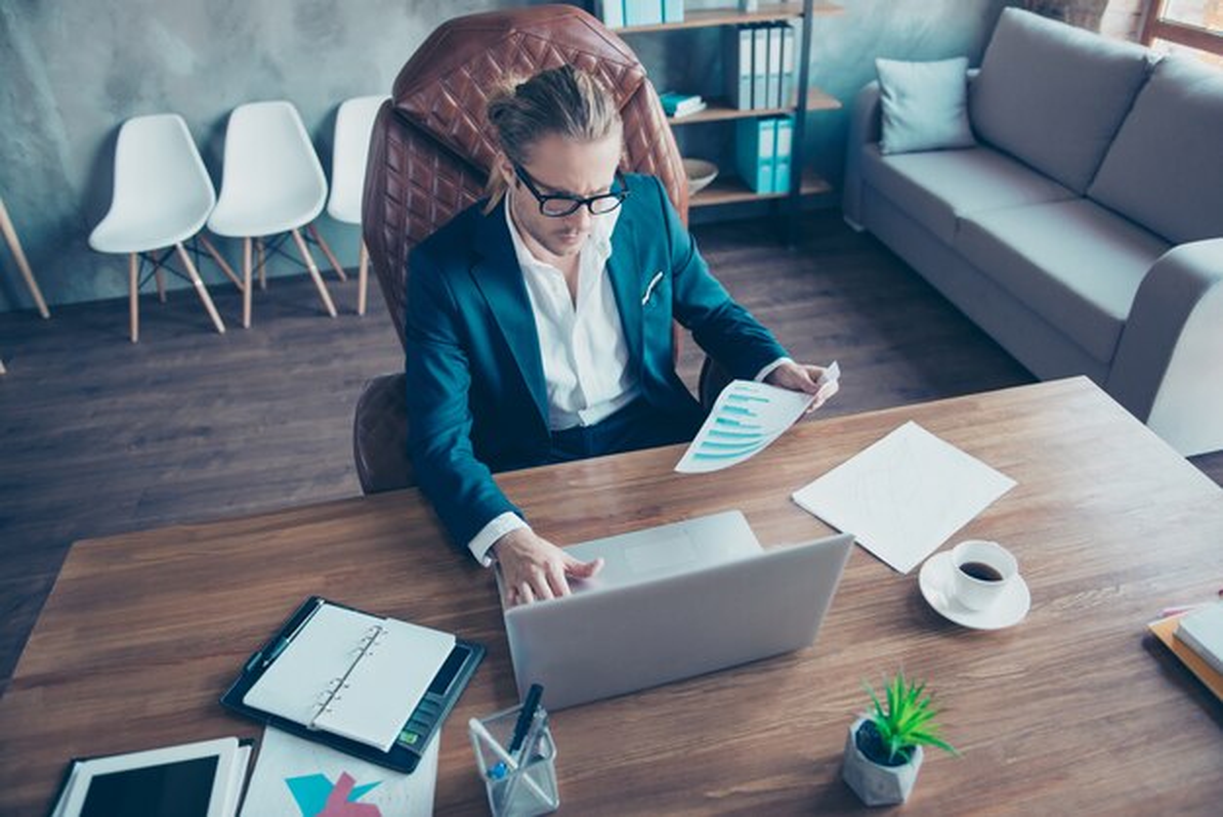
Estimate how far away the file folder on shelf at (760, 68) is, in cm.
339.3
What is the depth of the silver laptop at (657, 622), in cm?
87.5
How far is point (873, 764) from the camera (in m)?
0.823
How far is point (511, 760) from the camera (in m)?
0.828
